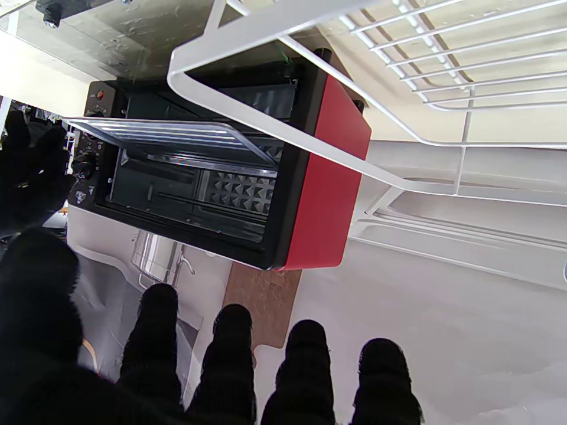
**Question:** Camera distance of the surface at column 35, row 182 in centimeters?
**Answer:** 23 cm

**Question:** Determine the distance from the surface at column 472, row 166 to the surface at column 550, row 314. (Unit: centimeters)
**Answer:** 21 cm

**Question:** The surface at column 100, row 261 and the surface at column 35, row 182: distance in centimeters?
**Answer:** 78 cm

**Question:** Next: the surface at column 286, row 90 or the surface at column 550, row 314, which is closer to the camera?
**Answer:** the surface at column 286, row 90

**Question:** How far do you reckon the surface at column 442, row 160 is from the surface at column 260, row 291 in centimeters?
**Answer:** 36 cm

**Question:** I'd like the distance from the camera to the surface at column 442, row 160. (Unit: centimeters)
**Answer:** 51 cm

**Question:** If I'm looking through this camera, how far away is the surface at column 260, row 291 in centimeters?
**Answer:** 61 cm

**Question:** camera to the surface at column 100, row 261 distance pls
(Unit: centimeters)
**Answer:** 91 cm

